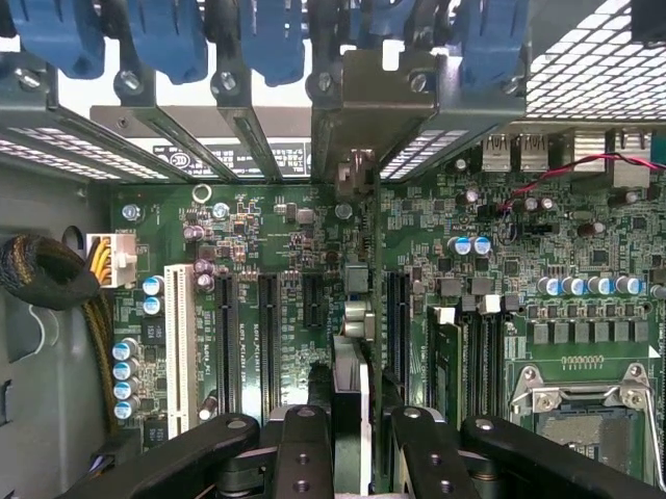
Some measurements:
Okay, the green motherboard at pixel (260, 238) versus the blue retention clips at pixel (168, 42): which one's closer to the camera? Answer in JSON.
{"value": "blue retention clips"}

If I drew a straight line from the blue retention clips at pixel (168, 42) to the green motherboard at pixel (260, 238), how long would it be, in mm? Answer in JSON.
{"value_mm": 126}

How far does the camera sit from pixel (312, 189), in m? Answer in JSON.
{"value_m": 0.197}

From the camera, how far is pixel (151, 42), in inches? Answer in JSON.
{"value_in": 2.9}

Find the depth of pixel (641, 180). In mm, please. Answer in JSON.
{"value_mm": 175}

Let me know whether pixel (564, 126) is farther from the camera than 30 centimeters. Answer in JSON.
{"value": false}

